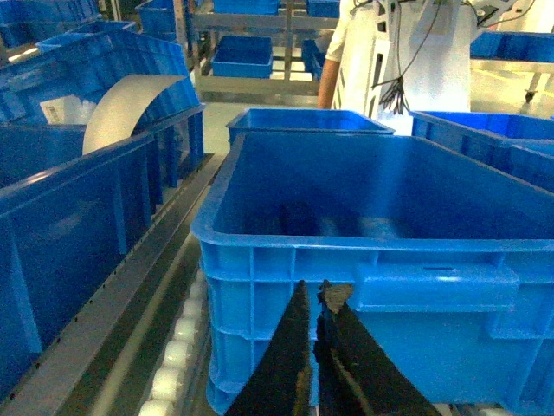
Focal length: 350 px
range to the spot at column 74, row 110 - 628 mm
the spot at column 28, row 184 range from camera - 292 mm
3D dist the spot at column 178, row 50 to the spot at column 28, row 184 - 745 mm
viewer distance to the white curved sheet located at column 130, row 108 - 540 mm
the spot at column 396, row 103 distance to camera - 1243 mm
lens-to-spot at column 178, row 50 distance - 913 mm
